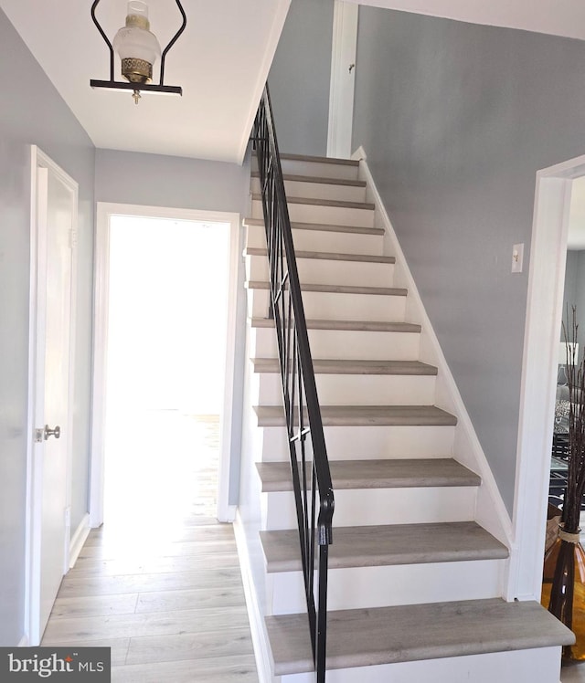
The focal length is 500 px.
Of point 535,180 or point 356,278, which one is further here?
point 356,278

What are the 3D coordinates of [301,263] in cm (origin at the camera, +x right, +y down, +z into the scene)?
(5, -49, 313)

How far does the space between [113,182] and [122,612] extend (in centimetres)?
251

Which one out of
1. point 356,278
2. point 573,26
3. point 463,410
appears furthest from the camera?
point 356,278

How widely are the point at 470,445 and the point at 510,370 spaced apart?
0.46 m

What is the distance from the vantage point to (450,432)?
8.25 ft

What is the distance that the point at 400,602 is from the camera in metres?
2.06

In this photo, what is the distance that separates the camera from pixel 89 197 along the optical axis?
3.06 m

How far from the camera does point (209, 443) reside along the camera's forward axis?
5547 millimetres

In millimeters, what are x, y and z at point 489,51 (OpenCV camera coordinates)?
(895, -1319, 2273)

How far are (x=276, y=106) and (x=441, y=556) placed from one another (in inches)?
170

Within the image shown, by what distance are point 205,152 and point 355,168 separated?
1439mm

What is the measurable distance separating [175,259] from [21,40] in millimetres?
5069

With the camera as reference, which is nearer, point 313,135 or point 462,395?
point 462,395

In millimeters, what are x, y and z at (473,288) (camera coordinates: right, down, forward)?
(874, -257, 2408)

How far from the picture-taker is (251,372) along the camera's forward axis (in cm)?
268

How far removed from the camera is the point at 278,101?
487 centimetres

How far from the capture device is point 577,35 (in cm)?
132

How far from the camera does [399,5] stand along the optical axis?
3.99 ft

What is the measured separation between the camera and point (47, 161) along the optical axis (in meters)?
2.12

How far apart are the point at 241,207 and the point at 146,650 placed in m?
2.60

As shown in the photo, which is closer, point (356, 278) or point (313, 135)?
point (356, 278)

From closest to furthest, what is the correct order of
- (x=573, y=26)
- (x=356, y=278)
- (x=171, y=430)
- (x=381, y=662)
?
(x=573, y=26)
(x=381, y=662)
(x=356, y=278)
(x=171, y=430)
